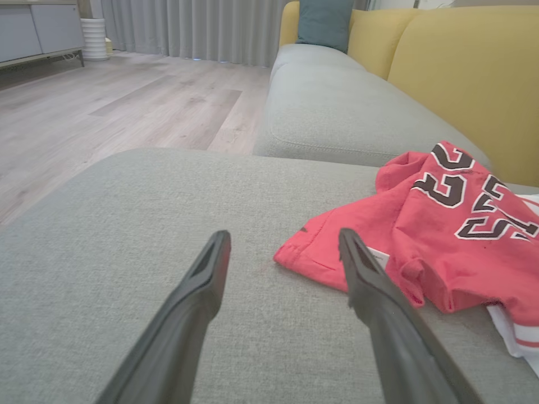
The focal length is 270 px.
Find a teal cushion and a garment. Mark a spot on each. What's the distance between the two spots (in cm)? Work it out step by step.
Teal cushion: pixel (324, 23), depth ≈ 228.6 cm
Garment: pixel (478, 253), depth ≈ 22.6 cm
Difference in the image plane ≈ 166.7 cm
Depth difference = 228.6 - 22.6 = 206.0 cm
Straight-line distance = √(difference in the image plane² + depth difference²) = √(166.7² + 206.0²) = 265.0 cm
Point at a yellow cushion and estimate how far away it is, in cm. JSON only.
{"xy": [523, 72], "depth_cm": 60.9}
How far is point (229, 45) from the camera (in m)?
3.23
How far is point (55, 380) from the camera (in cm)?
15.1
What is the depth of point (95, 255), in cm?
22.5
